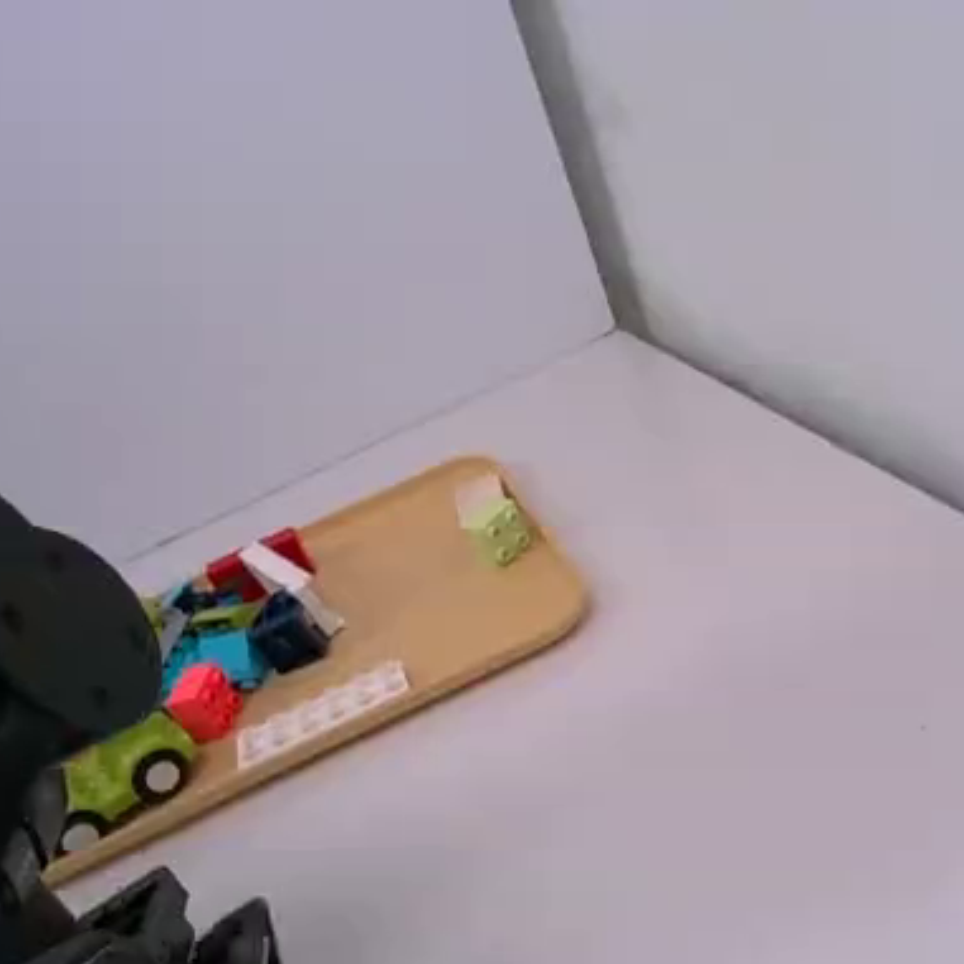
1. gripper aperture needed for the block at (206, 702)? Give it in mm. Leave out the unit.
41
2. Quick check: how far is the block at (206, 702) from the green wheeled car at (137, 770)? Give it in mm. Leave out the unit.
51
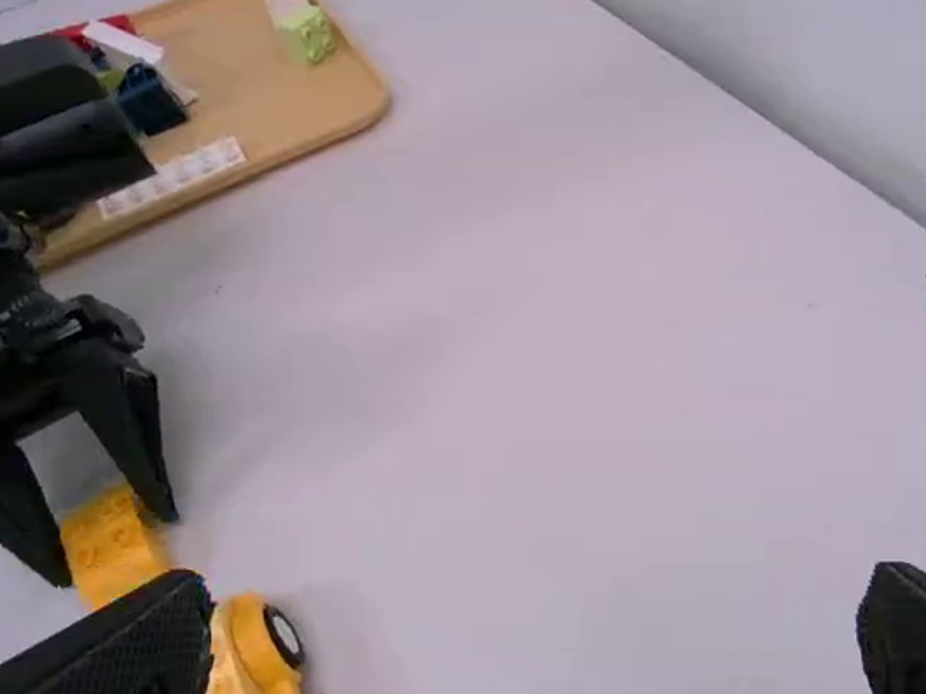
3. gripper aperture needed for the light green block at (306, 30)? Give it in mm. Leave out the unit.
37
